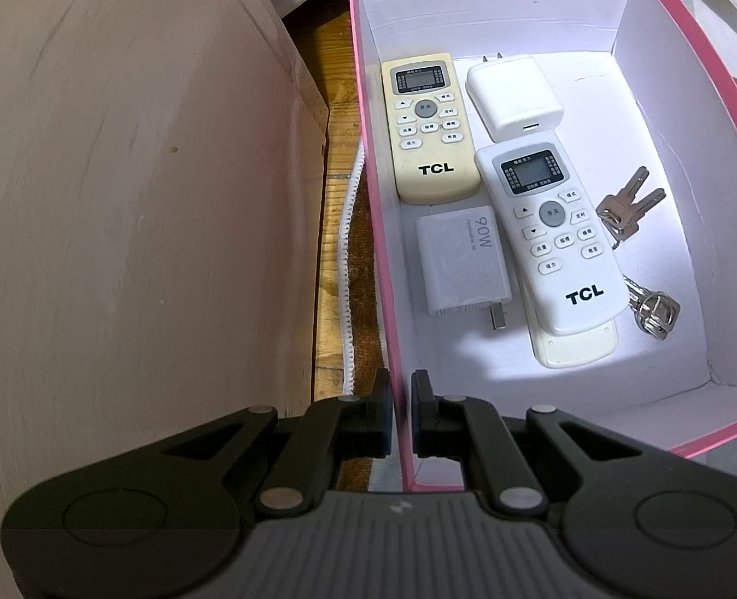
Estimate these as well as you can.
How far does the yellowed TCL remote at pixel column 428, row 128 lie from the point of view of this shot in mm? Number only. 249
Could you estimate how far the white TCL remote at pixel column 560, row 237 is from the camera in mm? Number only. 202
Along the viewing direction, how far away is the spot at pixel column 290, row 356 in mm? Number only. 223
Is the spot at pixel column 62, row 252 nearer the camera than the pale wooden board at pixel column 120, row 221, or is it the reverse? spot at pixel column 62, row 252
How far back from the lens is the spot at pixel column 435, row 59 in mm? Number only. 258
The spot at pixel column 113, row 60 closer than the spot at pixel column 416, row 5? Yes.
From where the camera sits, does the spot at pixel column 171, row 54 lie nearer than the spot at pixel column 299, row 370? Yes.
